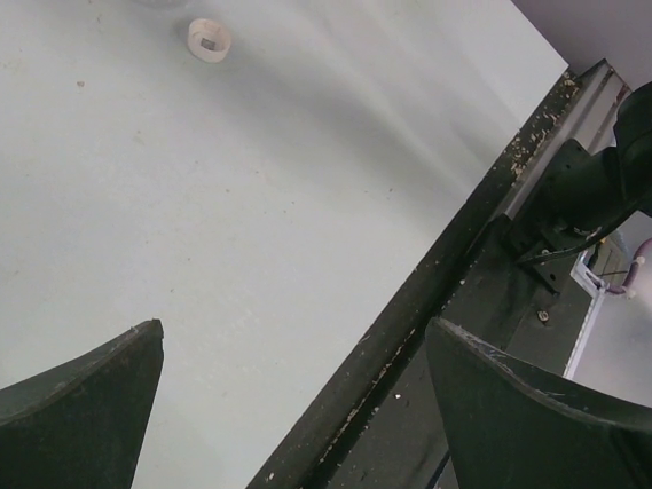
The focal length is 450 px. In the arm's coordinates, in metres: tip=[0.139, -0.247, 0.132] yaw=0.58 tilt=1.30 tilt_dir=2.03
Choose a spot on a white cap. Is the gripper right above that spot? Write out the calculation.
White cap: pixel (210, 39)
Where the gripper would land: (209, 387)
Offset right in the image ~ -0.021 m
Offset up in the image ~ 0.256 m
Image right, in the arm's axes = (cos(yaw), sin(yaw)) = (cos(0.58), sin(0.58)) = (0.836, 0.548)
Image up, in the arm's axes = (-sin(yaw), cos(yaw)) = (-0.548, 0.836)
Move = offset right * image right + offset up * image up = -0.021 * (0.836, 0.548) + 0.256 * (-0.548, 0.836) = (-0.158, 0.203) m
Target = tip + move = (0.139, -0.247) + (-0.158, 0.203) = (-0.019, -0.044) m
Distance to move = sqrt((-0.158)**2 + 0.203**2) = 0.257 m
Lined up (within 0.02 m)? 0.257 >= 0.02, so no
